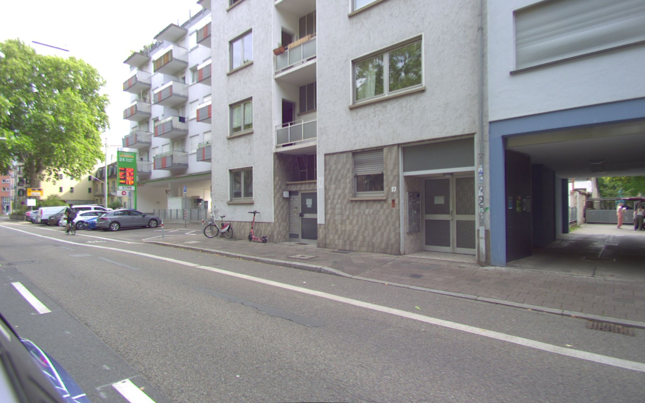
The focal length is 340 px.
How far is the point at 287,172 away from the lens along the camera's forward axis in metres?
13.5

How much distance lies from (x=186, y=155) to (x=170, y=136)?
2285mm

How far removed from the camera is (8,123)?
2017 inches

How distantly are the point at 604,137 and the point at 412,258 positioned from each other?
507cm

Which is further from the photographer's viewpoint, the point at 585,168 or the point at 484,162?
the point at 585,168

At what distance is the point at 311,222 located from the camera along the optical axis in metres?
14.5

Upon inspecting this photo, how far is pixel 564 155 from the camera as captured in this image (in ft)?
32.6

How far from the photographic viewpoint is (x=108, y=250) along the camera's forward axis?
41.4ft

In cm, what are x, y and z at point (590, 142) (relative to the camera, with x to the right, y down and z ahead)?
(654, -134, 805)

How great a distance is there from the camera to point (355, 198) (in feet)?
34.2

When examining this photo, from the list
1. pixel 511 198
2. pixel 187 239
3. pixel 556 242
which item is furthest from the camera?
pixel 187 239

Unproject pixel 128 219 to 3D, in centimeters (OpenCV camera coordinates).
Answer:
(-1360, 133, 2406)

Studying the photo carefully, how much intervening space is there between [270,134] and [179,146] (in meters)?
19.1

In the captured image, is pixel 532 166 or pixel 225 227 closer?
pixel 532 166

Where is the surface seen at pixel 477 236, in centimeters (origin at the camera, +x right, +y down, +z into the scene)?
(445, 98, 931)

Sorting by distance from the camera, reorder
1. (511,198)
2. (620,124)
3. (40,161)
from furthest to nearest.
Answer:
1. (40,161)
2. (511,198)
3. (620,124)

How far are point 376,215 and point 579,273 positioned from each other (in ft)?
16.0

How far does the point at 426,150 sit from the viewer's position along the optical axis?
9.17 metres

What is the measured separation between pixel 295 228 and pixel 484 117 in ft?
25.8

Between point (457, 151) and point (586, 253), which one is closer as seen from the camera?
point (457, 151)

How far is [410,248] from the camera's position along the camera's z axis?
9.74 m

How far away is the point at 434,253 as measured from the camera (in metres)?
9.98

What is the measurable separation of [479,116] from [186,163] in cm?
2506
